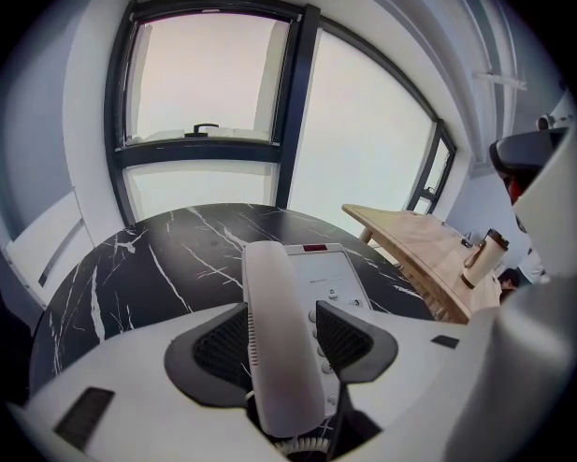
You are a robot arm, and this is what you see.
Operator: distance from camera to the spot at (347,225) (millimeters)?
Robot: Roughly 1259 mm from the viewpoint.
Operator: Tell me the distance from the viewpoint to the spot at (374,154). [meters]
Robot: Around 0.937 m.
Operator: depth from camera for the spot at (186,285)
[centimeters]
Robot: About 18.5 cm.
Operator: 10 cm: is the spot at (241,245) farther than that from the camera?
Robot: Yes
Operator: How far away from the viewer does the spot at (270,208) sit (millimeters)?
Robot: 483 mm, roughly.
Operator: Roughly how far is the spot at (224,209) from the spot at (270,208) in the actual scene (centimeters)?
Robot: Best guess: 15.3 cm.
